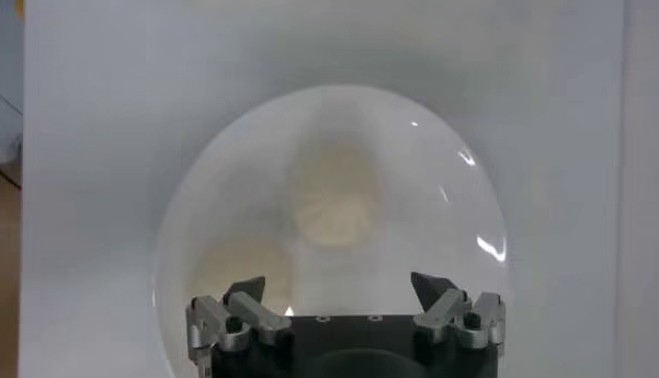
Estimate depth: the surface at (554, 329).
The surface at (554, 329) lies at roughly 15.4 inches from the camera.
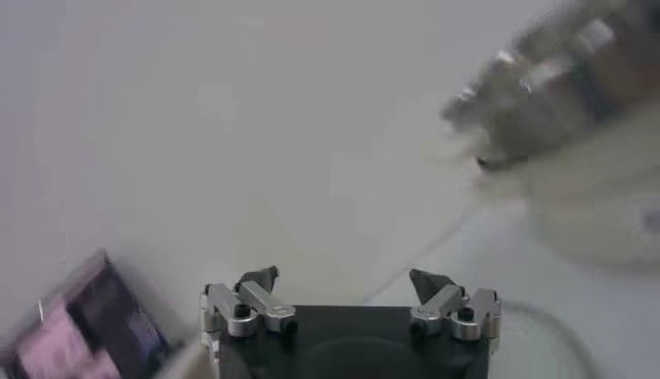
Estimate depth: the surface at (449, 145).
The surface at (449, 145) lies at roughly 14.0 inches from the camera.
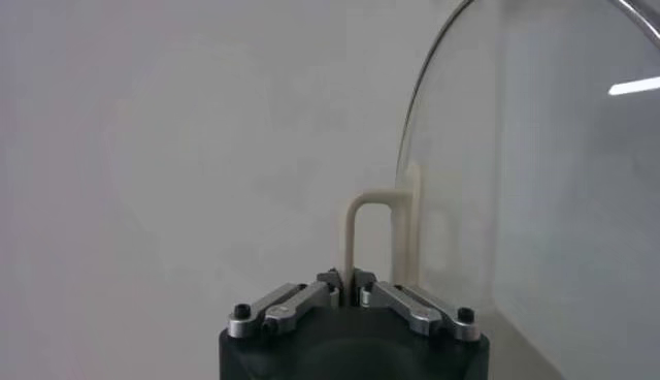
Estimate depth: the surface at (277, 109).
The surface at (277, 109) lies at roughly 23.0 inches from the camera.
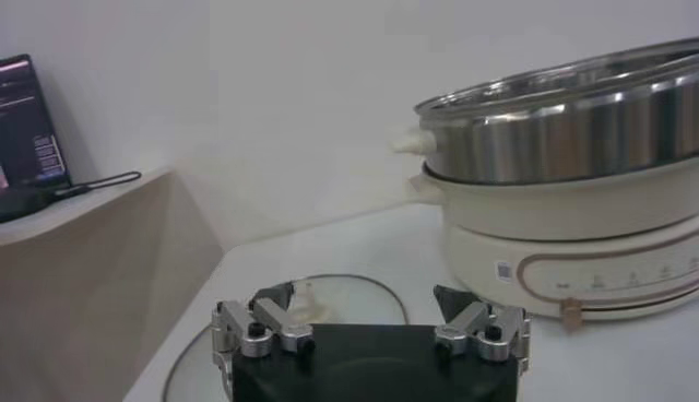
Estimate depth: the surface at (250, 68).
The surface at (250, 68) lies at roughly 27.3 inches from the camera.
